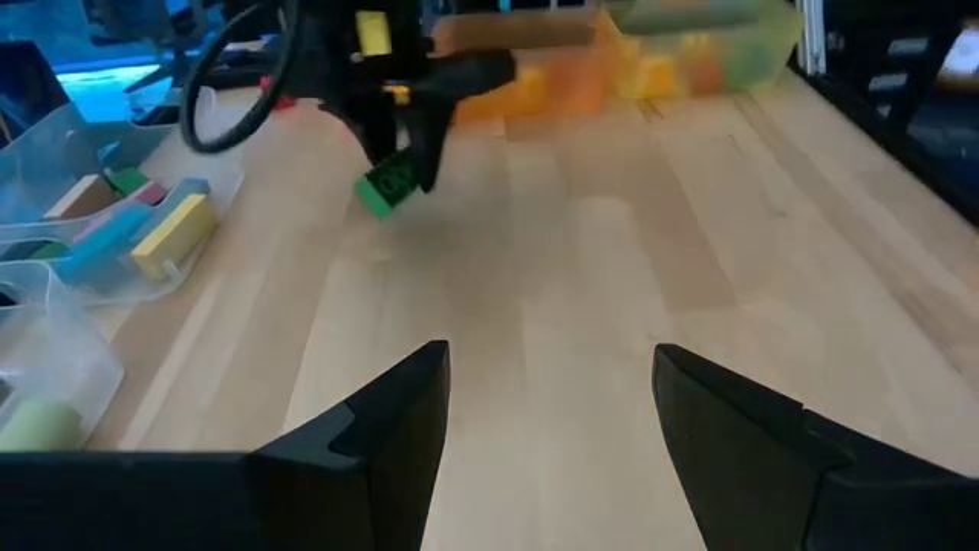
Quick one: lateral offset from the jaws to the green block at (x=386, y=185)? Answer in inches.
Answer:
3.5 inches left
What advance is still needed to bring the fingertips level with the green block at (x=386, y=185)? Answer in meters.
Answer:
0.264 meters
